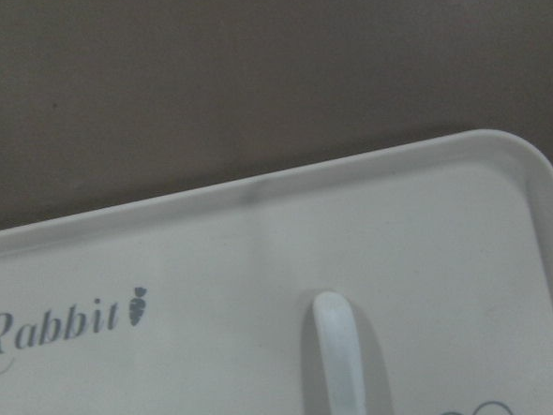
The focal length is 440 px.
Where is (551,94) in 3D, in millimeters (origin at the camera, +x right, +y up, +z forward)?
(130, 54, 204)

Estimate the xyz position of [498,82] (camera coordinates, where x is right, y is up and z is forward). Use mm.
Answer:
(105, 59, 205)

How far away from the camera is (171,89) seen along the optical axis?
8.09 inches

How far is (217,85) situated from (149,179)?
0.05 m

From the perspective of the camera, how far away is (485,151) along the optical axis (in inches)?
7.85

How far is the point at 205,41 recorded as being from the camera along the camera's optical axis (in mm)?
207

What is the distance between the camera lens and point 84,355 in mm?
195

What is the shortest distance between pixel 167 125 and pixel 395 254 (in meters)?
0.12

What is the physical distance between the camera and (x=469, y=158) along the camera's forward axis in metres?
0.20

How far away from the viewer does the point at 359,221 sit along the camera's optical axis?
0.653ft

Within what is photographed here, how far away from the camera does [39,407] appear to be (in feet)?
0.64

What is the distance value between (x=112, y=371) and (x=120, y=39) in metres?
0.15

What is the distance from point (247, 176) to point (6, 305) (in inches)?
4.86

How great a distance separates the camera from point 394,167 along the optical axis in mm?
200

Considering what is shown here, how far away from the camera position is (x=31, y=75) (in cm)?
20.6

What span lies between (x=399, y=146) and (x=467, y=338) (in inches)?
3.63

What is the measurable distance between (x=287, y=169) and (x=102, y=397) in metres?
0.13

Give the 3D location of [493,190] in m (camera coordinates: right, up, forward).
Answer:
(0.100, 0.008, 0.200)
